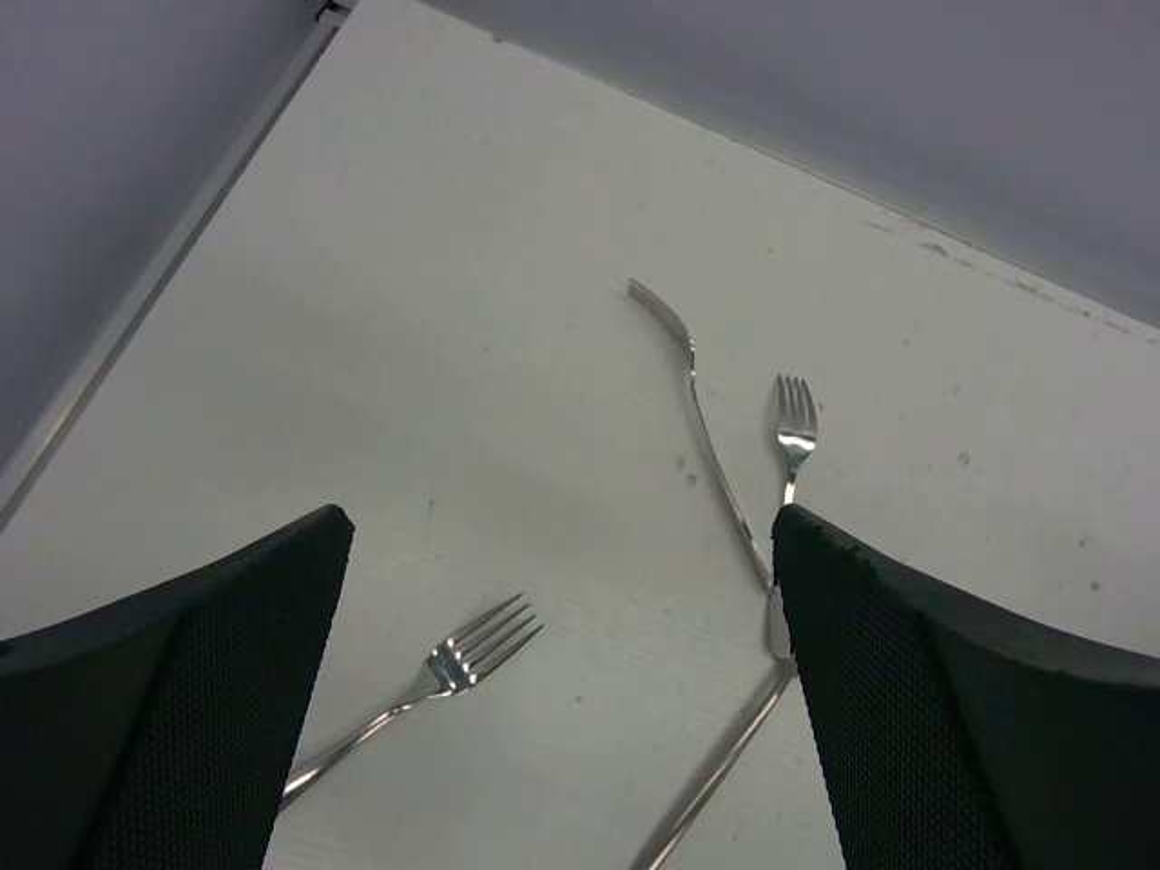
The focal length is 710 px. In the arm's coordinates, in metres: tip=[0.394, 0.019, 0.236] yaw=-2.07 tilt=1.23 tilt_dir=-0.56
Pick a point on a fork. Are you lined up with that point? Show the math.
Fork: pixel (473, 651)
Going straight down, the gripper lands at: (491, 651)
Gap right in the picture ≈ -0.008 m
Gap up in the picture ≈ -0.001 m
Picture right, in the arm's axes = (cos(yaw), sin(yaw)) = (cos(-2.07), sin(-2.07)) = (-0.479, -0.878)
Picture up, in the arm's axes = (-sin(yaw), cos(yaw)) = (0.878, -0.479)
Move = gap right · picture right + gap up · picture up = -0.008 · (-0.479, -0.878) + (-0.001) · (0.878, -0.479) = (0.003, 0.008) m
Target = tip + move = (0.394, 0.019) + (0.003, 0.008) = (0.397, 0.027) m
Distance to move = √(0.003² + 0.008²) = 0.009 m
Lined up (within 0.02 m)? 0.009 < 0.02, so yes
